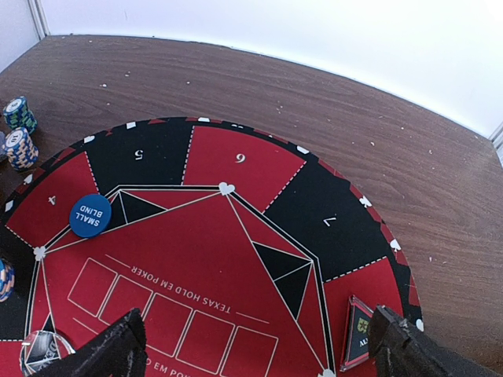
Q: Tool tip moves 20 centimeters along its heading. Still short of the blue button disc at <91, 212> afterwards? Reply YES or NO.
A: NO
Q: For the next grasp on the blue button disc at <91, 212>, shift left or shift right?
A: left
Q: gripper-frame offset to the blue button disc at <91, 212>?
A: 16.5 centimeters left, then 2.9 centimeters down, then 13.8 centimeters forward
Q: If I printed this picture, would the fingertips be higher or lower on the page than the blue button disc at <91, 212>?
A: lower
